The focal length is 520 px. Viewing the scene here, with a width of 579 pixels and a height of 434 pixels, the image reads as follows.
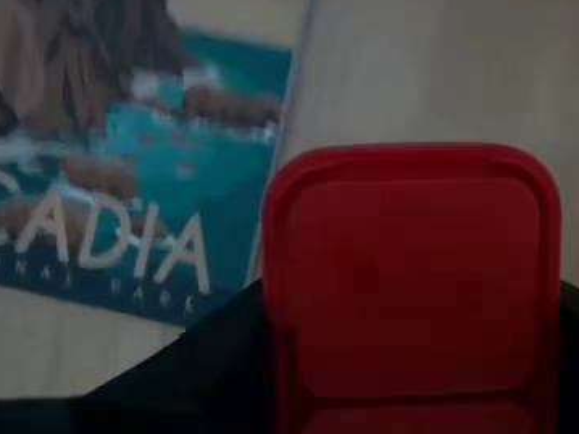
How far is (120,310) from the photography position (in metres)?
0.209

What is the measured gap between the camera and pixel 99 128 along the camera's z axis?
209mm

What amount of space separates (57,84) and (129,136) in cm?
3.4

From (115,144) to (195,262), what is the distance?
54 mm

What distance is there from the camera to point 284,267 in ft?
0.265

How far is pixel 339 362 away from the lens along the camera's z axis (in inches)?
3.21

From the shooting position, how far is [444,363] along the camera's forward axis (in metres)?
0.081

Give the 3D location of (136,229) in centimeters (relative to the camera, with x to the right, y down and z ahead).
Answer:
(-5.7, 0.5, 20.8)

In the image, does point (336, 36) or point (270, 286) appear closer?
point (270, 286)

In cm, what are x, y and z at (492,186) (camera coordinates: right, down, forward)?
(3.1, -0.5, 7.7)

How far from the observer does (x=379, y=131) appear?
0.696ft

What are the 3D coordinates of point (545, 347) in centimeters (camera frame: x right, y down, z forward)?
(4.1, 2.1, 8.0)

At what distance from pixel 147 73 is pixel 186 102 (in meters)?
0.019

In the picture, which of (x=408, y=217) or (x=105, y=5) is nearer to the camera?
(x=408, y=217)

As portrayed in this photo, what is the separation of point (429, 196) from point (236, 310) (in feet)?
0.116

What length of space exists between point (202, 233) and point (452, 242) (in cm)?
13.9

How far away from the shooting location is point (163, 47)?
0.670 ft

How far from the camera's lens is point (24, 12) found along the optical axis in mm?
211

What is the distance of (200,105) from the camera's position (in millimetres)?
203

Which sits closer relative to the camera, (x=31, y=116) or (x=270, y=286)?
(x=270, y=286)

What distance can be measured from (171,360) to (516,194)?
5.5 cm
